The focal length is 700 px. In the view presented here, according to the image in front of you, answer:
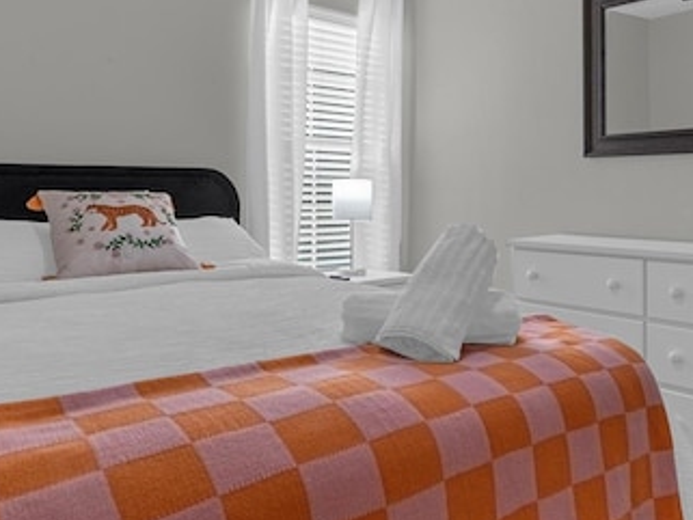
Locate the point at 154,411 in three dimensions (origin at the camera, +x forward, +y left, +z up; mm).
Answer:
(1125, 299, -233)

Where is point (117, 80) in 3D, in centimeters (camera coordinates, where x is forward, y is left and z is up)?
(321, 106, 84)

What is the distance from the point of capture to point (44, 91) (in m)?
3.02

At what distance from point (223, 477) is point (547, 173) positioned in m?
2.90

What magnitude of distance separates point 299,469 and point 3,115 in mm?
2507

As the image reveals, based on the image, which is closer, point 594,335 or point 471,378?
point 471,378

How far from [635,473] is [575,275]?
1478 millimetres

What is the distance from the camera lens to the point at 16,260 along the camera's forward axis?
2427 millimetres

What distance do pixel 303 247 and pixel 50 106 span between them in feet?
4.93

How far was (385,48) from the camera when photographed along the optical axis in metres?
4.05

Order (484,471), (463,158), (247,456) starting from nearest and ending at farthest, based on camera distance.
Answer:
(247,456) → (484,471) → (463,158)

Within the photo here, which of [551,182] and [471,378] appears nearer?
[471,378]

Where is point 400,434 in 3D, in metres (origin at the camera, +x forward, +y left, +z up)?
(1.16, -0.09, -0.28)

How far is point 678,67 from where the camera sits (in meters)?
2.92

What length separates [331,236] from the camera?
404 cm

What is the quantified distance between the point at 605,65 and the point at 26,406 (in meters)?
2.91

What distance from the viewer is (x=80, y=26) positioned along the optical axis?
10.1ft

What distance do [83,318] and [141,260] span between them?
0.72 m

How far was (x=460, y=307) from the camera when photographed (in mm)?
1567

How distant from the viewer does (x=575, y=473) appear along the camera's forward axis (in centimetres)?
139

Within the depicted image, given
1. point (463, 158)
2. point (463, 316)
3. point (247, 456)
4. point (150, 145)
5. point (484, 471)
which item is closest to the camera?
point (247, 456)

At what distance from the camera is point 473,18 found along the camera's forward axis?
3.82 metres

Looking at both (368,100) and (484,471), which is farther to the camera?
(368,100)
